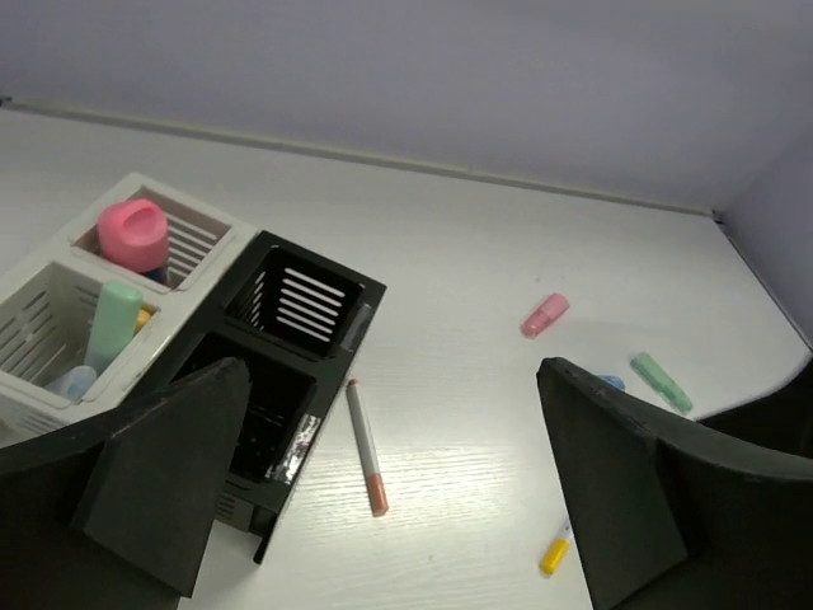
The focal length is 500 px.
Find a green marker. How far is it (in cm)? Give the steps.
Pixel: (661, 381)
Edge pixels: (634, 356), (690, 411)
Apparent size = sqrt((690 - 634)**2 + (411 - 356)**2) = 78 px
Physical size ~ 8.9 cm
Depth = focal length * physical size / apparent size = 500 * 8.9 / 78 = 57.1 cm
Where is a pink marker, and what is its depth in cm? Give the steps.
Pixel: (134, 234)
Edge pixels: (129, 269), (136, 198)
Apparent size = sqrt((136 - 129)**2 + (269 - 198)**2) = 71 px
Physical size ~ 4.7 cm
Depth = focal length * physical size / apparent size = 500 * 4.7 / 71 = 33.1 cm
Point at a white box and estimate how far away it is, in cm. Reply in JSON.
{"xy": [51, 318], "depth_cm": 32.7}
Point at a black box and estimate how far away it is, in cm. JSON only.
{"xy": [286, 350], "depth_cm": 32.0}
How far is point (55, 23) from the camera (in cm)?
53.8
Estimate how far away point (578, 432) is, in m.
0.119
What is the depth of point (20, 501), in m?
0.066
